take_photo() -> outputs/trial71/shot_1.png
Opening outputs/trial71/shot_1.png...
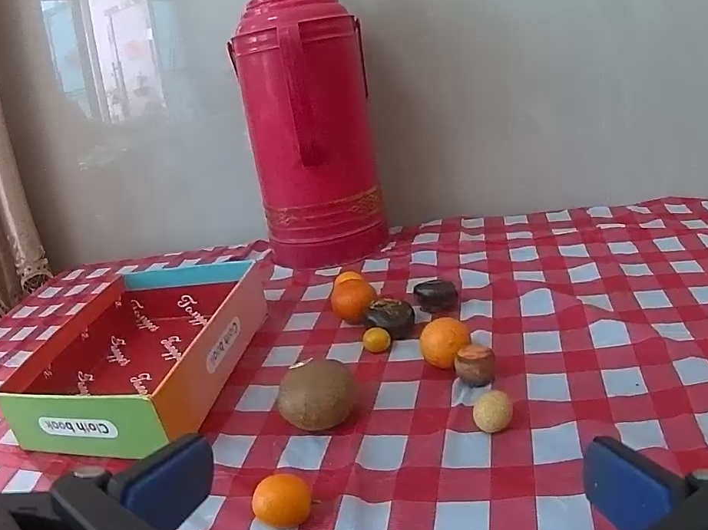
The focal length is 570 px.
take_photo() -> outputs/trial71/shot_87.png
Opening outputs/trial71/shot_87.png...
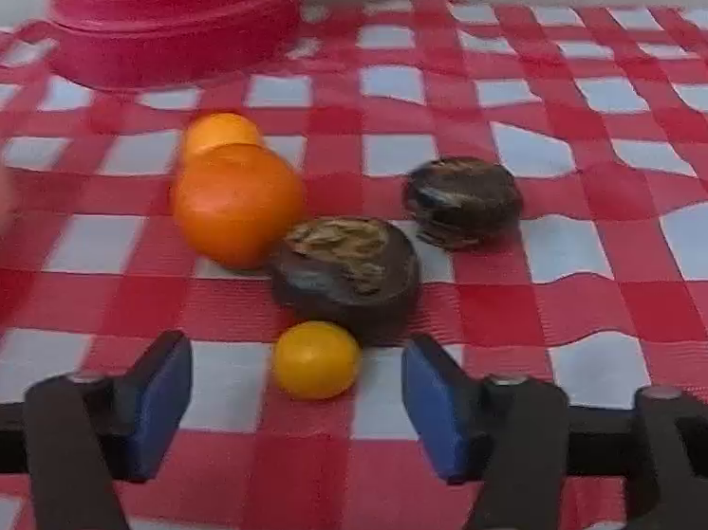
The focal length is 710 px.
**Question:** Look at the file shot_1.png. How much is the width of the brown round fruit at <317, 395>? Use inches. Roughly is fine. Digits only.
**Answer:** 2

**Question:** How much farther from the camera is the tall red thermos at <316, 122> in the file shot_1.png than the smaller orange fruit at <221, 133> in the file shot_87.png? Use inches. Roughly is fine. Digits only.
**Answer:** 13

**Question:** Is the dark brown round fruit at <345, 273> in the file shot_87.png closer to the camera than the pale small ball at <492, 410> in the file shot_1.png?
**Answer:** Yes

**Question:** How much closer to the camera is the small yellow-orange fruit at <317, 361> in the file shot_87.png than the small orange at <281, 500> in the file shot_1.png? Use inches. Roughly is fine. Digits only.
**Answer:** 5

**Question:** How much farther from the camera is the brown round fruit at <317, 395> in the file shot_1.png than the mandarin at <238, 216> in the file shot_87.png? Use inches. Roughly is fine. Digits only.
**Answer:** 6

